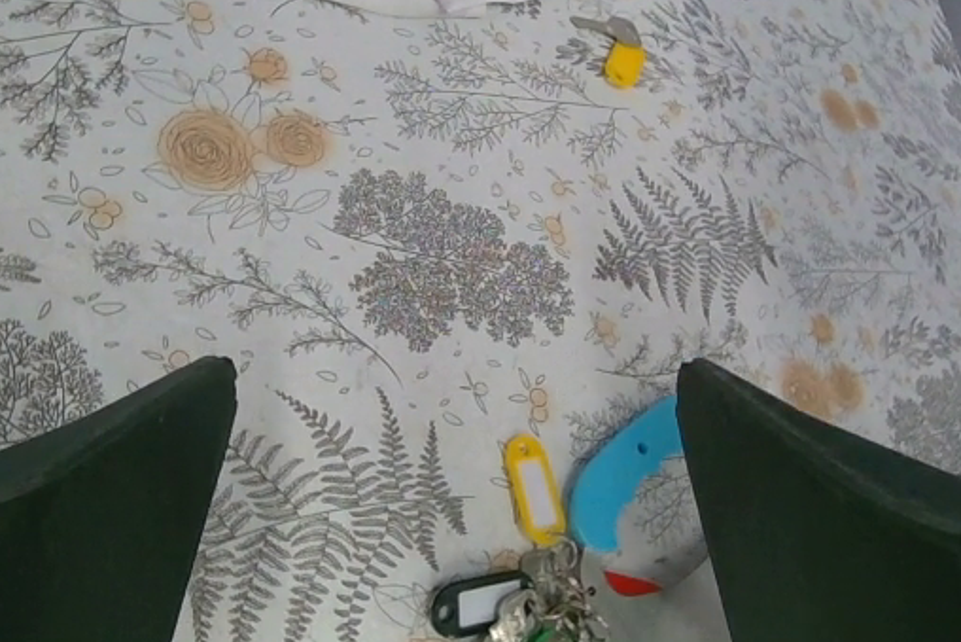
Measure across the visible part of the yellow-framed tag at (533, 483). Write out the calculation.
True size ≈ 4.8 cm
Edge pixels: (522, 434), (547, 543)
Size in pixels = √((547 − 522)² + (543 − 434)²) = 112 px
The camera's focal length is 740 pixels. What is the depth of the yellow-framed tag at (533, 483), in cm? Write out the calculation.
Distance from the camera = focal length × true size ÷ size in pixels = 740 × 4.8 ÷ 112 = 31.7 cm
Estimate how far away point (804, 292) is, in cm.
47.8
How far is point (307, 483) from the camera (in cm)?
28.4
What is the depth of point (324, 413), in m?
0.297
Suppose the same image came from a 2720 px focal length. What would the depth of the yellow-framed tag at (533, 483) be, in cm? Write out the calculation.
Distance from the camera = focal length × true size ÷ size in pixels = 2720 × 4.8 ÷ 112 = 116.6 cm
